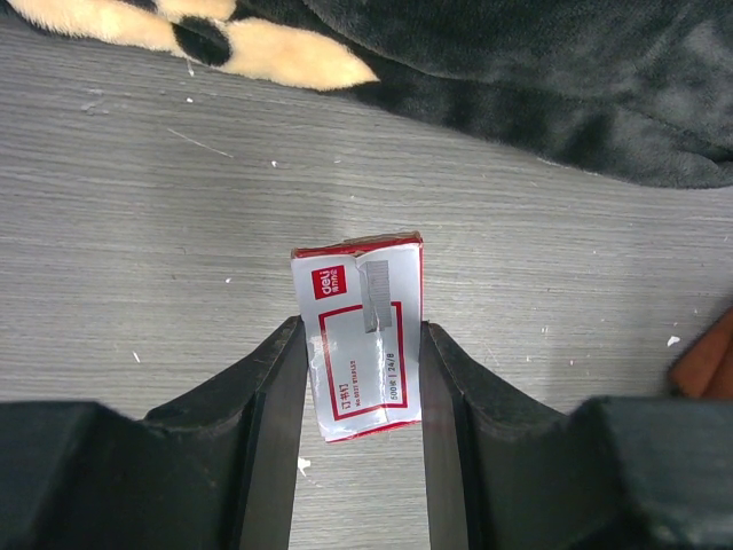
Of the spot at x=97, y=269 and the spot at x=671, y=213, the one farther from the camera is the spot at x=671, y=213.
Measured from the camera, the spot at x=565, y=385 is twelve inches away.
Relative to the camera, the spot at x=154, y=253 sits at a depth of ten inches.
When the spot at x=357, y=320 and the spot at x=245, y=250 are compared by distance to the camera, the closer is the spot at x=357, y=320.
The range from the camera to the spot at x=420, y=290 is six inches.
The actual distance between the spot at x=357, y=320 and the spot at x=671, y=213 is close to eleven inches.
